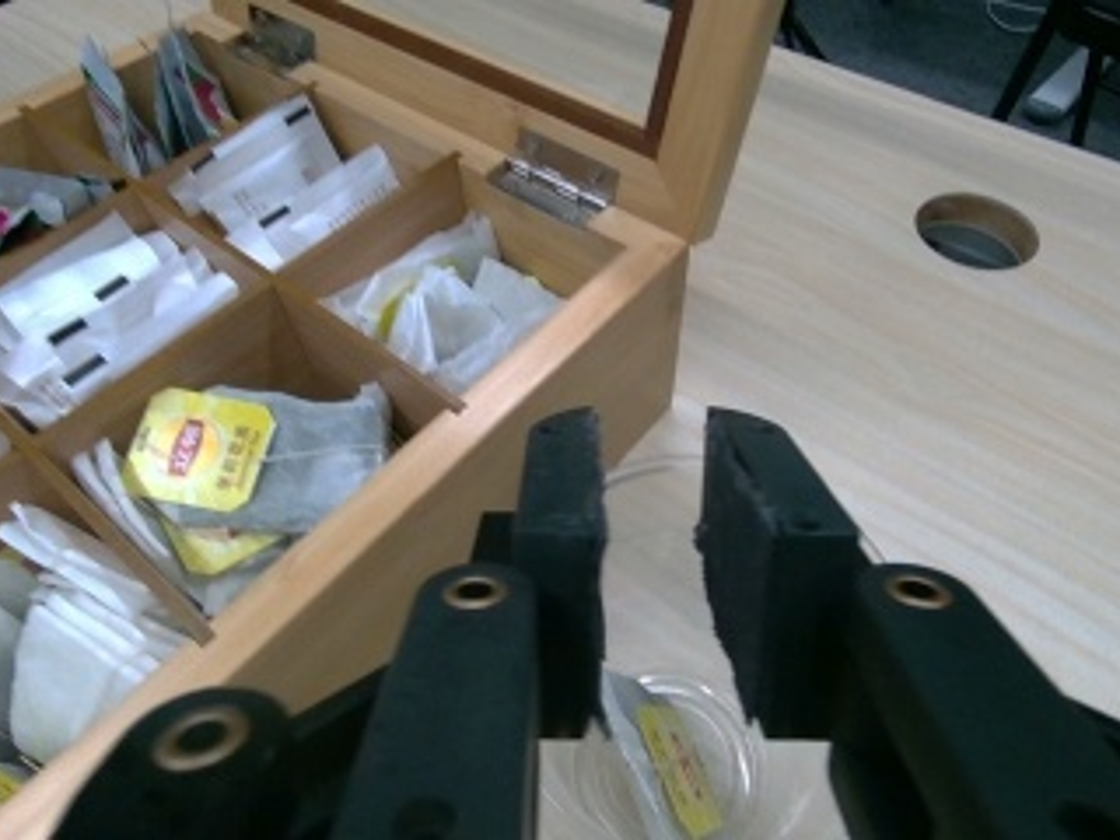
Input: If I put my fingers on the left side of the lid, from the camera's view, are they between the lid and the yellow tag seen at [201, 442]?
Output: yes
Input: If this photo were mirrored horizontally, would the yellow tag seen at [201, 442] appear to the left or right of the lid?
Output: right
